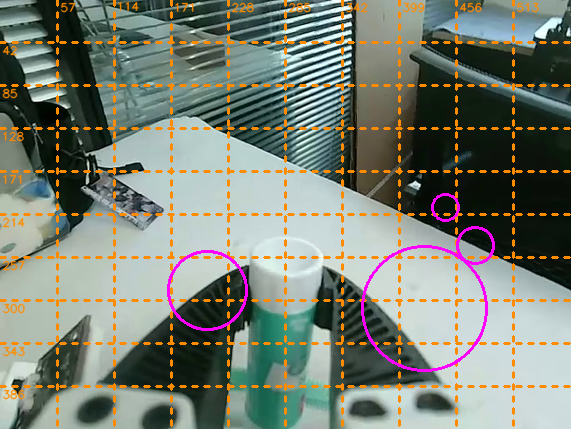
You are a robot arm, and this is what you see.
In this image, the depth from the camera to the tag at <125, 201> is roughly 21.9 inches.
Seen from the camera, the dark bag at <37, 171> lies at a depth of 18.3 inches.
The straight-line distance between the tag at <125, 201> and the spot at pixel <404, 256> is 15.1 inches.
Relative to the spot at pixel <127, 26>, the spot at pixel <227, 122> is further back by 10.9 inches.
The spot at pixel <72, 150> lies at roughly 20.7 inches from the camera.
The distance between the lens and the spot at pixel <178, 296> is 18.3 inches.
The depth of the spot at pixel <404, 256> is 20.4 inches.
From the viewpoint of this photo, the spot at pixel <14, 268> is 19.3 inches away.
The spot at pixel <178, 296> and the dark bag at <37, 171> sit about 8.6 inches from each other.
